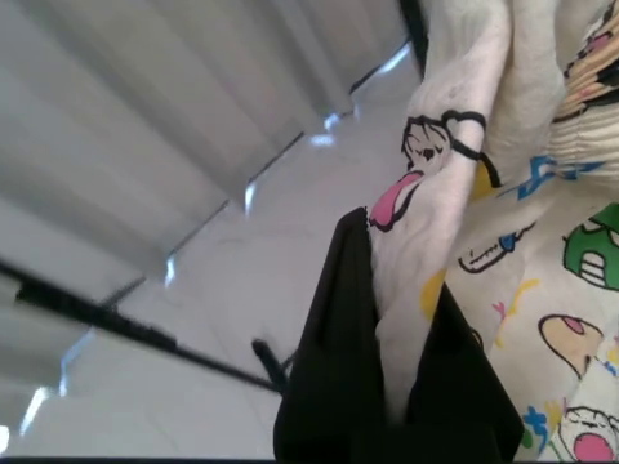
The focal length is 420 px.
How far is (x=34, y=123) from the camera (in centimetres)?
115.2

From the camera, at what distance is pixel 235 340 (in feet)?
4.321

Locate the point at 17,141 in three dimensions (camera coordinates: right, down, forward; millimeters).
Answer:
(-777, -242, 1157)

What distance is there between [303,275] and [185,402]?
0.526 metres

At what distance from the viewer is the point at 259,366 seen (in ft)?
4.030

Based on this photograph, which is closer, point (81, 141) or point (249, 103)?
point (81, 141)

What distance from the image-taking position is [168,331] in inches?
57.64

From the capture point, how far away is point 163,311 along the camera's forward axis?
4.998 ft

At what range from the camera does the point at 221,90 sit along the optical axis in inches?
54.67

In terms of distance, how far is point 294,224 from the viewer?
144.8cm

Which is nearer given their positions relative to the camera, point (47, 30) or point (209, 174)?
point (47, 30)

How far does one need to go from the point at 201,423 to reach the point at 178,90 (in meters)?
0.998

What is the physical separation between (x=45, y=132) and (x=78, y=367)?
0.874m

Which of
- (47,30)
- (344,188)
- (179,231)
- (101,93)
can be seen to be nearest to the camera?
(47,30)

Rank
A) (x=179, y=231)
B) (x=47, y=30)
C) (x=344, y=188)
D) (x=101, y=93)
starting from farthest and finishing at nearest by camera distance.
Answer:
(x=179, y=231) → (x=344, y=188) → (x=101, y=93) → (x=47, y=30)

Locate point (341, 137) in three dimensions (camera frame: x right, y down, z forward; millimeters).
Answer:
(120, -353, 1564)

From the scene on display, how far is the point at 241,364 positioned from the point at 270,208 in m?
0.560

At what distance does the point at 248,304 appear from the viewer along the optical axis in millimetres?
1367

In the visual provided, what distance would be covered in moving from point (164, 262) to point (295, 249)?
55.1 cm

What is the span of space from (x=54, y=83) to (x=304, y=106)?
2.478 feet

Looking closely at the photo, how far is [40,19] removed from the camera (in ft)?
3.396

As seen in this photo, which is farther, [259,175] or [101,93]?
[259,175]

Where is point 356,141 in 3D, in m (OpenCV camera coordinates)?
(0.172, -0.329, 1.514)
